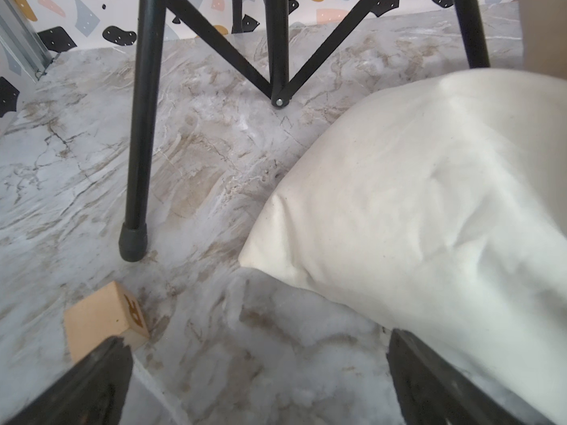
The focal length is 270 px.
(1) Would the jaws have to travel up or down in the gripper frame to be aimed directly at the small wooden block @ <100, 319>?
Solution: down
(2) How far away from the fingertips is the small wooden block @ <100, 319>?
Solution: 10.2 cm
